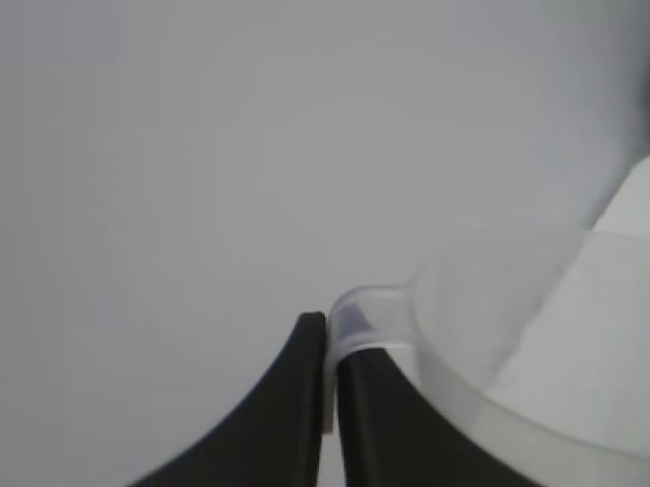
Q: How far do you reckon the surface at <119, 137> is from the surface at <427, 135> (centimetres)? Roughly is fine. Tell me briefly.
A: Measured point to point, the surface at <119, 137> and the surface at <427, 135> are 31 centimetres apart.
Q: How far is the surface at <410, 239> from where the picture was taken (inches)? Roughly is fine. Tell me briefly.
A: From the lens, the surface at <410, 239> is about 22 inches away.
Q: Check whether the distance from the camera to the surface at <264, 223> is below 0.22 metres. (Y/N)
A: N.
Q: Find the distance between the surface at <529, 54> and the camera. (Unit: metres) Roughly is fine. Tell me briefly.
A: The range from the camera to the surface at <529, 54> is 0.64 metres.
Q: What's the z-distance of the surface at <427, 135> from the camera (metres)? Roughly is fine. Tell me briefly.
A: The z-distance from the camera to the surface at <427, 135> is 0.57 metres.
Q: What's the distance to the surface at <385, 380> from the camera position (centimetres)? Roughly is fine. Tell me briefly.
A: From the lens, the surface at <385, 380> is about 9 centimetres away.
